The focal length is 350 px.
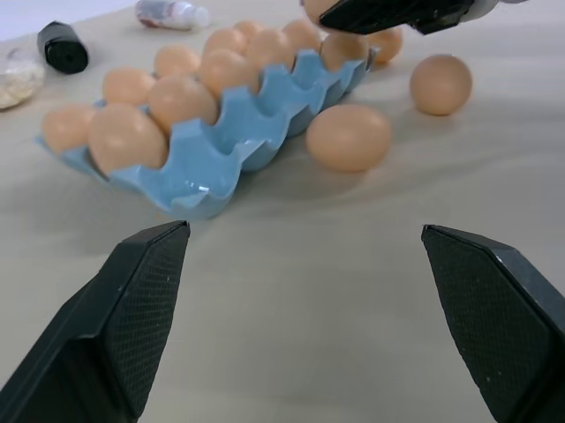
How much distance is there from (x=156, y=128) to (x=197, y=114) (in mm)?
25

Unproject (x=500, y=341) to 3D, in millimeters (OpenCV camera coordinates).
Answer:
(43, 26, 68)

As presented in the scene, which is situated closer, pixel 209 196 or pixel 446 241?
pixel 446 241

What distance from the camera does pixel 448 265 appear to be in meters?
0.089

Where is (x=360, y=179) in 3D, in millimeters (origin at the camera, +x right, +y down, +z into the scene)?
(48, -21, 214)

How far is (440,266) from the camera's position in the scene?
0.307 feet

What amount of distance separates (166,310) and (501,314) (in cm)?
7.2

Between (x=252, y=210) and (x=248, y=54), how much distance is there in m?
0.138

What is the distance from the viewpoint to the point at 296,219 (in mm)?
194

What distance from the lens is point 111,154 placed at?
0.186 metres

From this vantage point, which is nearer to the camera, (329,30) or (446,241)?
(446,241)

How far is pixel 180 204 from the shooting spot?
0.171 m

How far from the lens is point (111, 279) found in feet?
0.214

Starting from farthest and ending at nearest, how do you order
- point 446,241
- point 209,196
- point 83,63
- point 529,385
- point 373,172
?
point 83,63 > point 373,172 > point 209,196 > point 446,241 > point 529,385

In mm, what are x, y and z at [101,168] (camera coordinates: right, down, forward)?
(-100, -24, 192)

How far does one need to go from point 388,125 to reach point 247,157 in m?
0.082

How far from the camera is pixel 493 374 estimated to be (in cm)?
7.0

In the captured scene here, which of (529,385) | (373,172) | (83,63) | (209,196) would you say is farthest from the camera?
(83,63)

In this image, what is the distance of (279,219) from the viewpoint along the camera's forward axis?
19.6 cm

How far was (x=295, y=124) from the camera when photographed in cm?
21.8

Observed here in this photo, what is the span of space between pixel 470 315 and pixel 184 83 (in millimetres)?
193

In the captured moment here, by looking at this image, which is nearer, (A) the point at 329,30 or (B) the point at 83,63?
(A) the point at 329,30

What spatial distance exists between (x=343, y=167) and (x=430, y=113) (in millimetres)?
109
